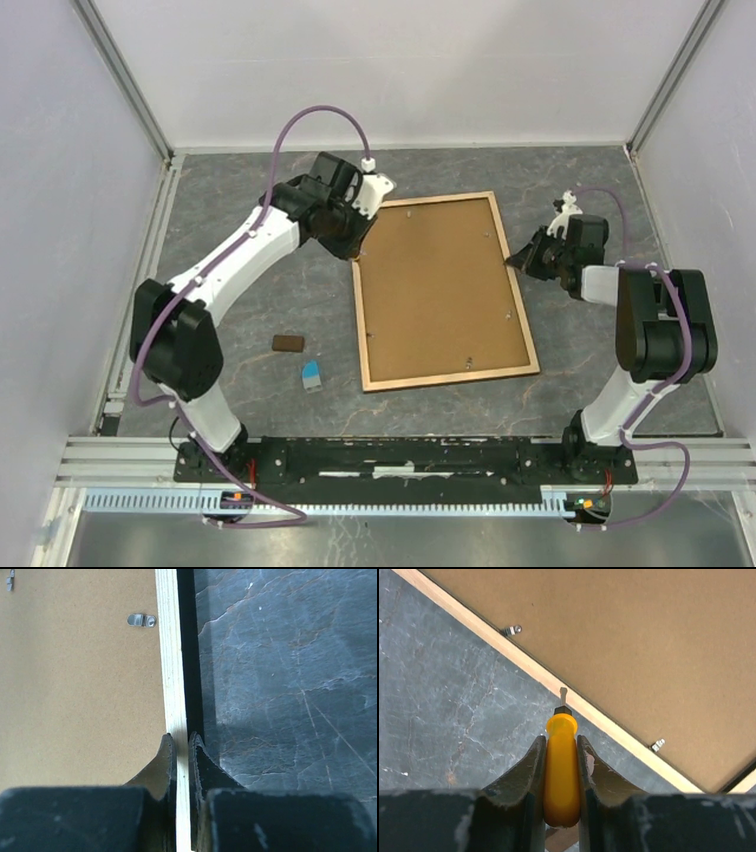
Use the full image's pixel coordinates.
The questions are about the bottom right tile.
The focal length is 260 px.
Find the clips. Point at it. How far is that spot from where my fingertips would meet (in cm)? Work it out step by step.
Where the fingertips would meet: at (562, 741), depth: about 14.9 cm
Clips: at (512, 629), depth: about 25.2 cm
Ahead = object depth - fingertip depth = 25.2 - 14.9 = 10.3 cm
Right of the fingertips: about -5.0 cm
Down from the fingertips: about -9.6 cm
Total distance = sqrt(ahead^2 + right^2 + down^2) = sqrt(10.3^2 + (-5.0)^2 + (-9.6)^2) = 14.9 cm
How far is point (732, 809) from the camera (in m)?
0.03
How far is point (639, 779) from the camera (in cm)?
31.2
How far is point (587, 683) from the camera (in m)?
0.27
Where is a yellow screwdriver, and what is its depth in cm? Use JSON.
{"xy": [561, 774], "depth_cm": 11.0}
